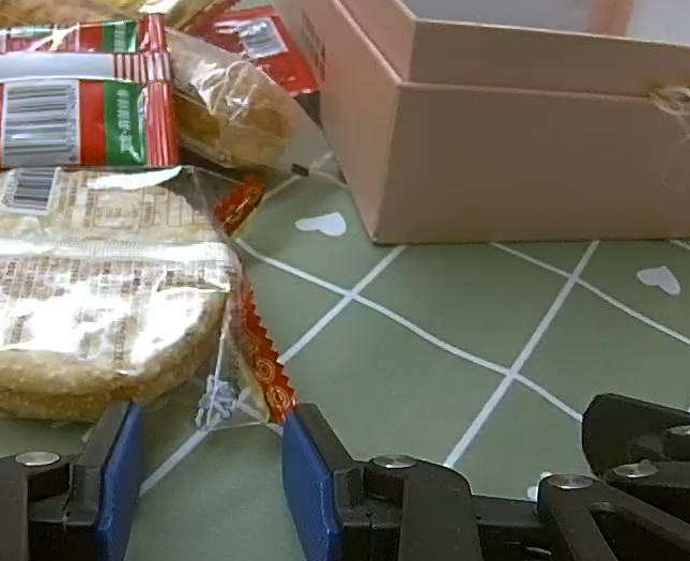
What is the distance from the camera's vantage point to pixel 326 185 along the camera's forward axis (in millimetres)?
264

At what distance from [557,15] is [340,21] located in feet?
0.664

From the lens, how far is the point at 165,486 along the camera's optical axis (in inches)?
6.33

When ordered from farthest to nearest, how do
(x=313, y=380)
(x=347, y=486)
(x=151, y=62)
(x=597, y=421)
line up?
(x=151, y=62) > (x=313, y=380) > (x=597, y=421) > (x=347, y=486)

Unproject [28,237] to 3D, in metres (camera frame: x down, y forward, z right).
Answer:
(-0.010, 0.184, -0.077)

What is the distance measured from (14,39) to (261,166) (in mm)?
91

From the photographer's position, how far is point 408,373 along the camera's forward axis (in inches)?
7.83

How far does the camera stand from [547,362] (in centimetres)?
20.9

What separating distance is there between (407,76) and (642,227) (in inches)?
4.13

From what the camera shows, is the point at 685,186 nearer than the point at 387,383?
No

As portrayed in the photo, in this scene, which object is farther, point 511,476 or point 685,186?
point 685,186

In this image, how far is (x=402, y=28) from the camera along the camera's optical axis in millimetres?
210

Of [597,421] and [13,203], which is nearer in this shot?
[597,421]

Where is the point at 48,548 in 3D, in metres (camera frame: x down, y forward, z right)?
(0.035, 0.094, -0.037)

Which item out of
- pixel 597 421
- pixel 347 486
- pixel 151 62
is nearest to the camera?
pixel 347 486

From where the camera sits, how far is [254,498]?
0.162 meters

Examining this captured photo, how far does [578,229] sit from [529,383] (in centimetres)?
7.3

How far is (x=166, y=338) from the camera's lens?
17.0cm

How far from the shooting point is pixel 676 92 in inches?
8.87

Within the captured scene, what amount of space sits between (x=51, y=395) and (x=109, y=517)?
0.065 meters

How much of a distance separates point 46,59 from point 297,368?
0.126 metres

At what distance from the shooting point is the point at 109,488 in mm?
106

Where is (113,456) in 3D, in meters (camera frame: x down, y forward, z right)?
(0.027, 0.114, -0.034)
